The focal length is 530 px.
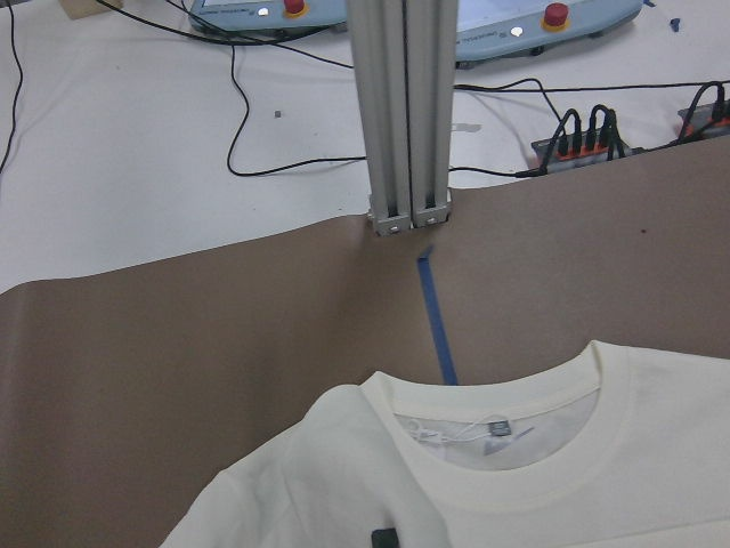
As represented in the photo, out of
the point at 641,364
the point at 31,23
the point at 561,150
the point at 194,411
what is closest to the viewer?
the point at 641,364

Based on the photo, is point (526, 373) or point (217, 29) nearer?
point (526, 373)

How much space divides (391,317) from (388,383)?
56 mm

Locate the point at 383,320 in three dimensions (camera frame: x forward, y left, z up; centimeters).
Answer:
(43.5, -1.5, -3.5)

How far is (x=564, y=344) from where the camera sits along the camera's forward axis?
406mm

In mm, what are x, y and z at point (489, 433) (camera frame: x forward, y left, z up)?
(380, -89, -112)

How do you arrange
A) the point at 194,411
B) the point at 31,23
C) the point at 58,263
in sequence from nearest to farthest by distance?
the point at 194,411, the point at 58,263, the point at 31,23

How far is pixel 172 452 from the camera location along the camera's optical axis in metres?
0.402

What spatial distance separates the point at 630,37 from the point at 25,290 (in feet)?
2.545

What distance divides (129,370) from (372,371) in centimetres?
20.3

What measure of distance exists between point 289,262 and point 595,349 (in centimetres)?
26.2

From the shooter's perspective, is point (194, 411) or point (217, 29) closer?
point (194, 411)

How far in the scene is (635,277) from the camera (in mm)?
426

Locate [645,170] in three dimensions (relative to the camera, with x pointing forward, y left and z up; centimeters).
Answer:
(47.4, -25.0, 9.5)

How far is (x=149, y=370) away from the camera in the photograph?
438 millimetres

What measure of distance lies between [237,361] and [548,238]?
0.918 ft

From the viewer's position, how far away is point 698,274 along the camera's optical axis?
16.54 inches

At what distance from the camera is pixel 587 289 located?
1.397ft

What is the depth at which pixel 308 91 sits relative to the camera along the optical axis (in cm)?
73.3

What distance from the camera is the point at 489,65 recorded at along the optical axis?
70.8 centimetres

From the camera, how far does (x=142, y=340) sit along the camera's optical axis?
453 millimetres

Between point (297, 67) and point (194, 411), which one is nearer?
point (194, 411)

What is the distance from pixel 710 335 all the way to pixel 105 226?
645mm
